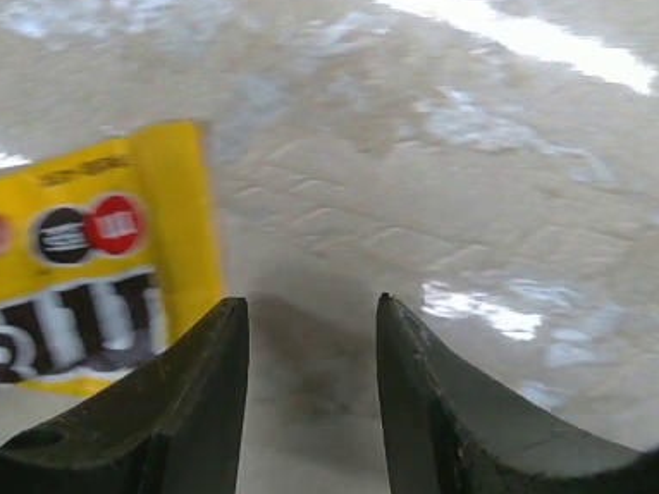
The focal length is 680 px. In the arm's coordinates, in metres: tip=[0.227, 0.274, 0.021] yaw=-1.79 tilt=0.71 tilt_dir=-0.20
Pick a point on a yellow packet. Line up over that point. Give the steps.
Yellow packet: at (52, 274)
Spot straight below the gripper: (311, 302)
Error right in the image ≈ -0.051 m
Error up in the image ≈ 0.012 m
Image right, in the arm's axes = (cos(yaw), sin(yaw)) = (cos(-1.79), sin(-1.79)) = (-0.217, -0.976)
Image up, in the arm's axes = (-sin(yaw), cos(yaw)) = (0.976, -0.217)
Move = error right * image right + error up * image up = -0.051 * (-0.217, -0.976) + 0.012 * (0.976, -0.217) = (0.023, 0.047) m
Goal = tip + move = (0.227, 0.274) + (0.023, 0.047) = (0.250, 0.321) m
Distance to move = sqrt(0.023^2 + 0.047^2) = 0.052 m
Lined up to begin with (within 0.02 m)? 0.052 >= 0.02, so no
